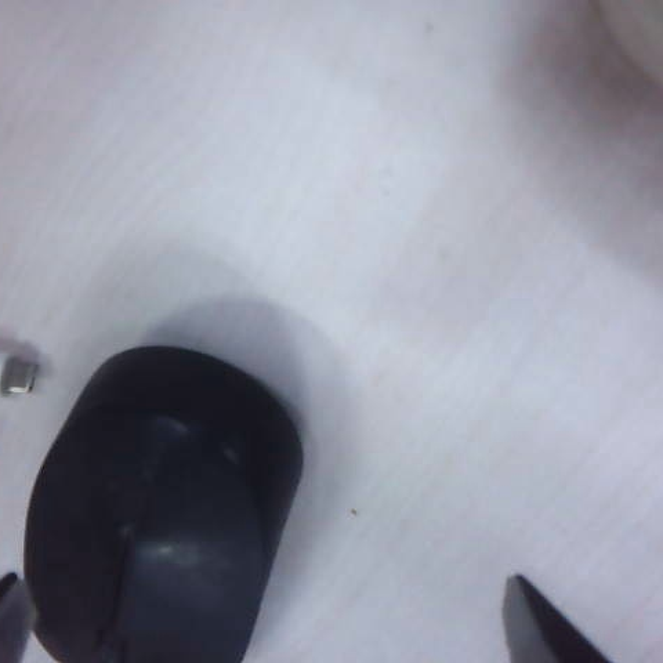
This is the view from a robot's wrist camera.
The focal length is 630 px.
lateral correction for the black mouse located at x=169, y=475 = left: 2.5 cm
axial distance tip to the black mouse located at x=169, y=475 = 4.1 cm
